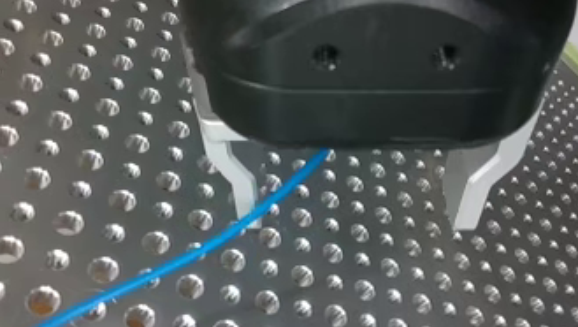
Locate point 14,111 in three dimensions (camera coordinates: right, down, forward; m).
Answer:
(-0.100, -0.019, 0.204)

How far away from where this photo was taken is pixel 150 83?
236 mm

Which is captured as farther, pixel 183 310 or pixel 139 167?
pixel 139 167

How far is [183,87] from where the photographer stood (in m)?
0.25

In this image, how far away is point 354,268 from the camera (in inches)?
8.68

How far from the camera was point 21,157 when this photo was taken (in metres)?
0.19

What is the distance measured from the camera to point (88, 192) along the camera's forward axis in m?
0.19

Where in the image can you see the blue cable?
(160, 269)

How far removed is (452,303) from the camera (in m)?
0.23

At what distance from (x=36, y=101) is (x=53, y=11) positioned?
0.177ft

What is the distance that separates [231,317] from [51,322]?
5.5cm

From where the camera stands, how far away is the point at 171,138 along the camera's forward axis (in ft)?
0.73

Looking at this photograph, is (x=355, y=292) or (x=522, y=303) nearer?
(x=355, y=292)

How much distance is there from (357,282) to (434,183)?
8.9 cm

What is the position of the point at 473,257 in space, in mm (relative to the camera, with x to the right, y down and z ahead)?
(91, 46, 258)

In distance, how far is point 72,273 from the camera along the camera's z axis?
0.17 m

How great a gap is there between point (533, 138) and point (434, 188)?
0.13m

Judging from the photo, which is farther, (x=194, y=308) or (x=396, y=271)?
(x=396, y=271)
